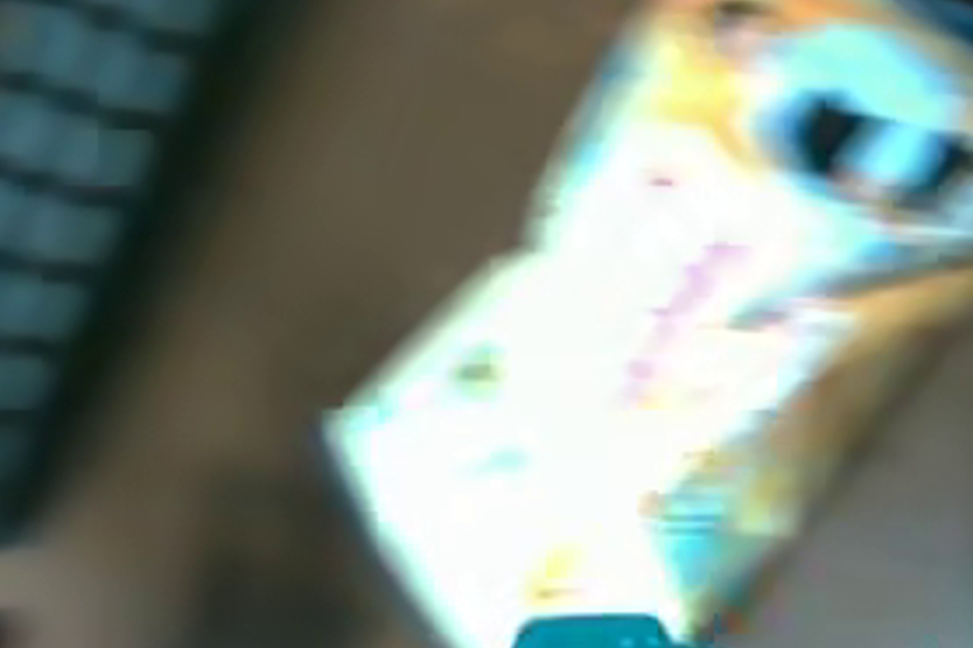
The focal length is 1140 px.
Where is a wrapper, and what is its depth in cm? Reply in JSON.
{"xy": [831, 162], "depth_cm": 25.8}
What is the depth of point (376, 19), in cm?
45.8
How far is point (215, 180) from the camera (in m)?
0.509
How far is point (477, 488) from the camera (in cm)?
32.5
